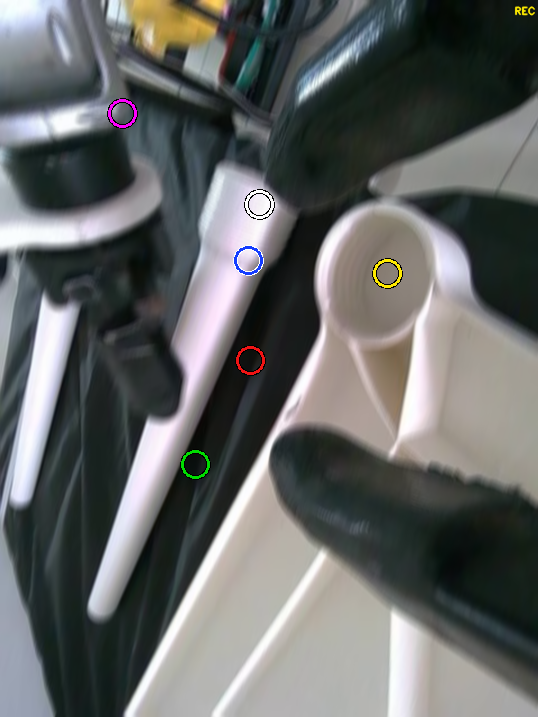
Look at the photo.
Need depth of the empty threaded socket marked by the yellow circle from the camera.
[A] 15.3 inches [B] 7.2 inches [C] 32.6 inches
[B]
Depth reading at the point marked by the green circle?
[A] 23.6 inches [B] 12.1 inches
[B]
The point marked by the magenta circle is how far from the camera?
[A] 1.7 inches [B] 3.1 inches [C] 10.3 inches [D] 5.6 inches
[D]
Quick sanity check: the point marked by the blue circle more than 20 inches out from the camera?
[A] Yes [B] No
[B]
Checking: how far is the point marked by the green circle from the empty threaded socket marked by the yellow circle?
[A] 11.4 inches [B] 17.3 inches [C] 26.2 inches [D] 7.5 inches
[D]
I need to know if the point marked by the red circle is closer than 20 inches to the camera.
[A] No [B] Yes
[B]
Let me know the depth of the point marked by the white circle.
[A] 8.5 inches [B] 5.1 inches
[A]
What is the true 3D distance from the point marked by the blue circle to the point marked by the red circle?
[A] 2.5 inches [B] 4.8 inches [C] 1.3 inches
[A]
